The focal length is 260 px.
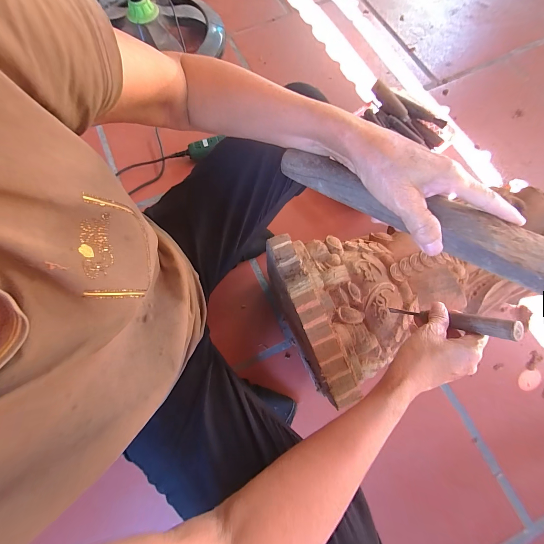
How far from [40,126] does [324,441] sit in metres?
0.324

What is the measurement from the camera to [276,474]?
230 mm

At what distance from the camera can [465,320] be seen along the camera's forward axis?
1.028 feet

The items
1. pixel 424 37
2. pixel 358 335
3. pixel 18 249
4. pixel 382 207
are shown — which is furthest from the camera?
pixel 424 37

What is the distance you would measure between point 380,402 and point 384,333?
0.672 feet

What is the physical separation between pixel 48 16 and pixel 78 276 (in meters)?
0.159

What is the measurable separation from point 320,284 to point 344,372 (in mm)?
143

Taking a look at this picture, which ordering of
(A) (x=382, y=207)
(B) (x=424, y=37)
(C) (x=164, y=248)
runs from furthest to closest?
(B) (x=424, y=37) > (C) (x=164, y=248) > (A) (x=382, y=207)

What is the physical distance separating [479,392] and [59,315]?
29.74 inches

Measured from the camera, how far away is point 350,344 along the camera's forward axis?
419 mm

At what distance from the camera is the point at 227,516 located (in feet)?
0.684

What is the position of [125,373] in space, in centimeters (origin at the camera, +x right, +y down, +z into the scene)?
(-13.4, 9.3, 23.8)

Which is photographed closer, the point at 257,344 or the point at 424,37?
the point at 257,344

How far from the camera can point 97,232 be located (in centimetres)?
20.0

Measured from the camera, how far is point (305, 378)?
0.594 m

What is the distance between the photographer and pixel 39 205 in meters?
0.163

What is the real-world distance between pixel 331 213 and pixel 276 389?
18.08 inches

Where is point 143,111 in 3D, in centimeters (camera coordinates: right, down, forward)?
(-13.0, -16.1, 26.2)

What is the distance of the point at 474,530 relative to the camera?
0.492 meters

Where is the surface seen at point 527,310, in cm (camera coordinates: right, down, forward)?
(60.5, 9.2, 61.6)

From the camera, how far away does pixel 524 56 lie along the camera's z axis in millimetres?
843

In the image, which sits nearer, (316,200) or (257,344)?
(257,344)
